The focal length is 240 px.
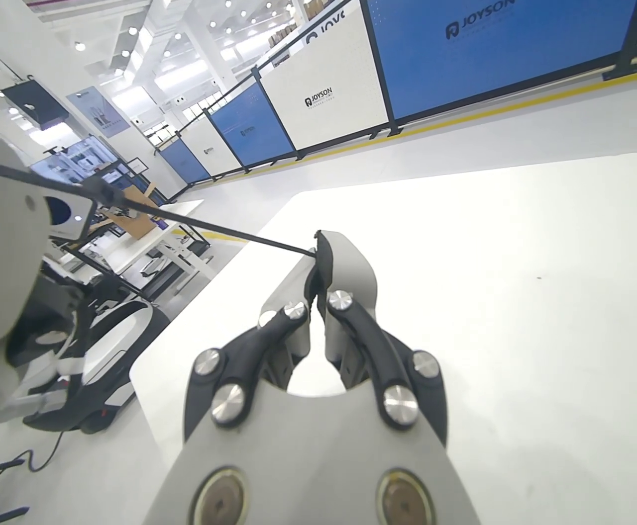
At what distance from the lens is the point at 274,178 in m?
2.894

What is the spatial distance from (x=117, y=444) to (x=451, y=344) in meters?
1.932

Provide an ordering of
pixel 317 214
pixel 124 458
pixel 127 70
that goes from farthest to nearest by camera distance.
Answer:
pixel 127 70
pixel 124 458
pixel 317 214

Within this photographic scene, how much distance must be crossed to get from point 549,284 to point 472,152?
1690 millimetres

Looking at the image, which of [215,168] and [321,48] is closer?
[321,48]

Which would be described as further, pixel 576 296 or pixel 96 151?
pixel 96 151

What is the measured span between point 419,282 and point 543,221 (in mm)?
165

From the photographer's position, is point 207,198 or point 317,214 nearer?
point 317,214

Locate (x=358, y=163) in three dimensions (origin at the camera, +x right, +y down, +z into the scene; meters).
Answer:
(0.355, -0.850, 2.164)

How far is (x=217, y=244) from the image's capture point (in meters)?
2.239

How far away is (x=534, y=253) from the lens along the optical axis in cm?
25.6

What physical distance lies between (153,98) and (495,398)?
6.757 meters

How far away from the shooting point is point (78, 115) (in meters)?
3.660

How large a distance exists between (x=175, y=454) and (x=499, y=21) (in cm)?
254.6

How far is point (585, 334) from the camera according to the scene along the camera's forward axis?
192mm

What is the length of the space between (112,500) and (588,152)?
2.917m

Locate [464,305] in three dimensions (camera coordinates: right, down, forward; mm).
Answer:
(159, 61, 251)

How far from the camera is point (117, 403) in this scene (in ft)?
4.391

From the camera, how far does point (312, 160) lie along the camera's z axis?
8.965 feet

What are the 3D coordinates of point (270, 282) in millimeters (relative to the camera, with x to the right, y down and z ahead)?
(-97, 60, 430)

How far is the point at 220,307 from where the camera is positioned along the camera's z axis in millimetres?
441

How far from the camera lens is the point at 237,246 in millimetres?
1998

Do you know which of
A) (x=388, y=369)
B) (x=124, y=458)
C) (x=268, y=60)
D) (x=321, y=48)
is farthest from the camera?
(x=268, y=60)
